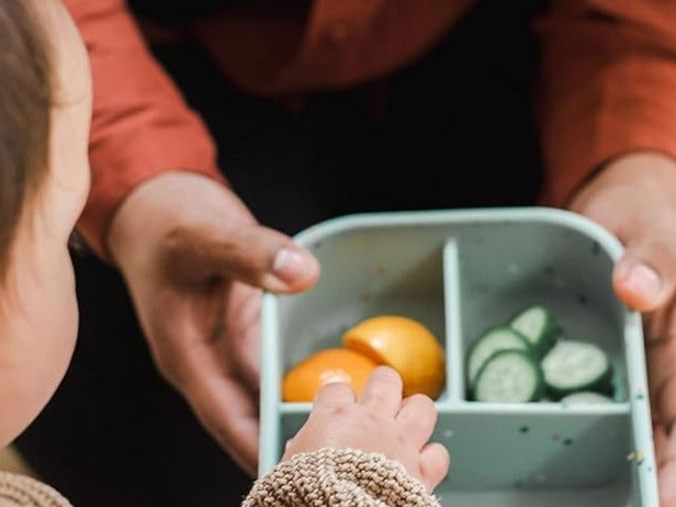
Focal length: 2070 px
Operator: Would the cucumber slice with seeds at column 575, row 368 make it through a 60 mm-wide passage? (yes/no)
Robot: Yes
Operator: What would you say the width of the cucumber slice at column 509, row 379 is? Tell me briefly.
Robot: Just about 28 mm.
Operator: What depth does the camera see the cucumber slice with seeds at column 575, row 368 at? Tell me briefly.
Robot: It's roughly 885 mm from the lens.
